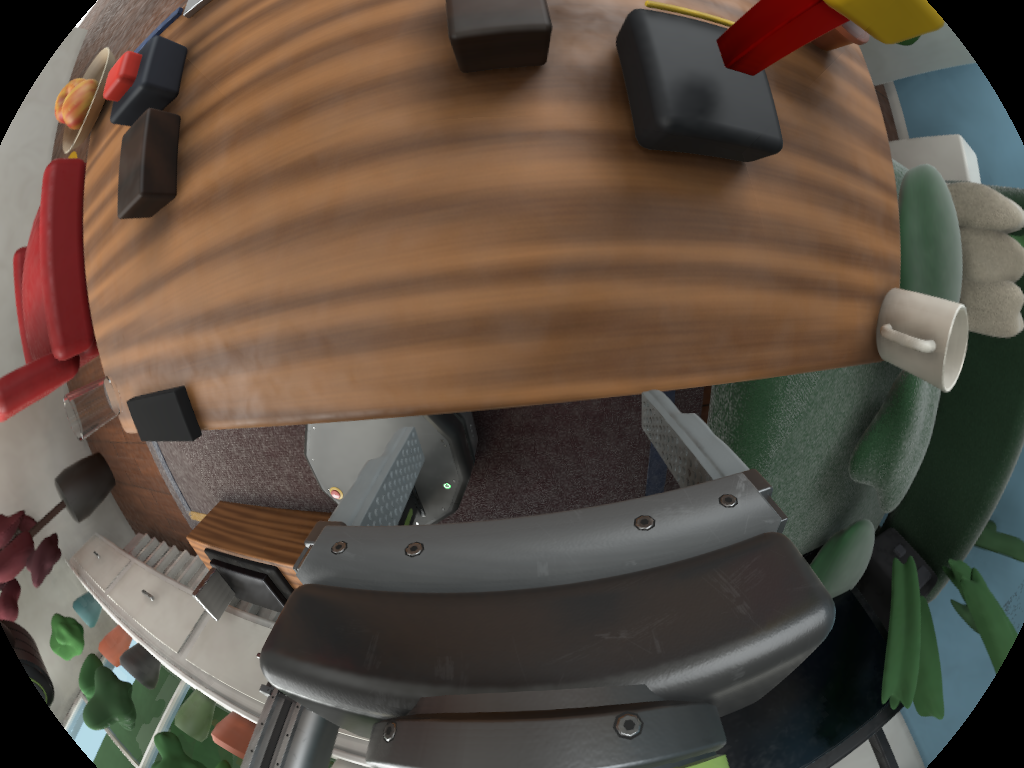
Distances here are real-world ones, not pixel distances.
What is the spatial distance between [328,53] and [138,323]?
1.178ft

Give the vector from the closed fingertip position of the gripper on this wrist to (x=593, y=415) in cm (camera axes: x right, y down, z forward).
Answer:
(25.8, 8.2, 92.7)

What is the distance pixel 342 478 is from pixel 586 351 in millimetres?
928

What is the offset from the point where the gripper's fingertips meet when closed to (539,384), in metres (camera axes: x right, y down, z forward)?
(0.011, -0.021, 0.079)

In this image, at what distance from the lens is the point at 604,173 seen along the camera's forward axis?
0.189 metres

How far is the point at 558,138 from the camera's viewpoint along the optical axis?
181 mm

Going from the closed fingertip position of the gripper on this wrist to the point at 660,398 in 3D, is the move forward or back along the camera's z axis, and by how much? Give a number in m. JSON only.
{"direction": "back", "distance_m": 0.020}

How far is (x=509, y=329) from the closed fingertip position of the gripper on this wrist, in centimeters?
8.8

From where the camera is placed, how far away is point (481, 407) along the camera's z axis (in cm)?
25.2

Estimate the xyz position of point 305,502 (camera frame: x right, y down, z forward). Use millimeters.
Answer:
(-922, 529, 1264)

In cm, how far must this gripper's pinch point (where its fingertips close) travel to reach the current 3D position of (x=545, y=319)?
9.1

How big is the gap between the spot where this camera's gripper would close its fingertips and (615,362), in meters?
0.104

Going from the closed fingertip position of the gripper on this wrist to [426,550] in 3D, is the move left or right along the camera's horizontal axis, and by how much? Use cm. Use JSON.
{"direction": "left", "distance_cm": 2.7}

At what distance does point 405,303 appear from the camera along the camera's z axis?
222mm

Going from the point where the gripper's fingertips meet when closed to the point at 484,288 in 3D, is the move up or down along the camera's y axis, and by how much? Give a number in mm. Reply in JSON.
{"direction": "up", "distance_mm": 84}

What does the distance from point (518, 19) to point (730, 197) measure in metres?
0.187

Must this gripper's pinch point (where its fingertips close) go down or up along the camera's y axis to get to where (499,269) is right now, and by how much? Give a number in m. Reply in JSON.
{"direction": "up", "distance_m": 0.096}

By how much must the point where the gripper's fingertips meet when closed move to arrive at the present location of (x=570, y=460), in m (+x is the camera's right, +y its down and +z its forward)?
(0.195, 0.244, 0.988)

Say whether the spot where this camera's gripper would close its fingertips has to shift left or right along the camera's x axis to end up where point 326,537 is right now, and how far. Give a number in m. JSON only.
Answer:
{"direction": "left", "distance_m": 0.056}

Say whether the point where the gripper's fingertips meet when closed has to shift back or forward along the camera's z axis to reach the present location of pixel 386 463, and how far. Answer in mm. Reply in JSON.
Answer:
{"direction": "back", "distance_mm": 31}
